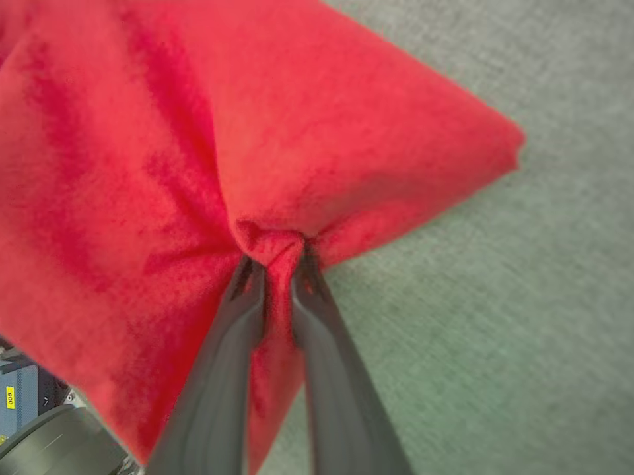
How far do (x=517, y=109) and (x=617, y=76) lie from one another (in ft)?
0.090

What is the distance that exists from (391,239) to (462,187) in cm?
2.5

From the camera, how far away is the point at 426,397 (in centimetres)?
11.1

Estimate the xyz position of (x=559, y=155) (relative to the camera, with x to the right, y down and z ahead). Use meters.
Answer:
(0.069, -0.024, 0.100)

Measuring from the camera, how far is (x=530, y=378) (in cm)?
10.4

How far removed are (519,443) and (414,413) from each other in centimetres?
3.1

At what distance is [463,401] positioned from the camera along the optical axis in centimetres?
10.8

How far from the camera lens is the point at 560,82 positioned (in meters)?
0.100

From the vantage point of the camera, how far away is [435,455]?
0.111 m

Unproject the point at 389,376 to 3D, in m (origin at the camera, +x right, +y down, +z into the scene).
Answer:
(0.024, 0.046, 0.112)

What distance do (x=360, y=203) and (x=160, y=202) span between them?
0.068 meters

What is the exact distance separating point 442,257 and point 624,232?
4.8 cm

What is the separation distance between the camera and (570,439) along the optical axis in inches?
4.07

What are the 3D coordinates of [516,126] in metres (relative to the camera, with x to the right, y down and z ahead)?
(0.057, -0.032, 0.100)

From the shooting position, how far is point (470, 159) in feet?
0.317

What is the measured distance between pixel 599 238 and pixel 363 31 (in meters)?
0.091

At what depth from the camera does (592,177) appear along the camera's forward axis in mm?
99

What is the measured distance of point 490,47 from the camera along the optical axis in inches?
4.03
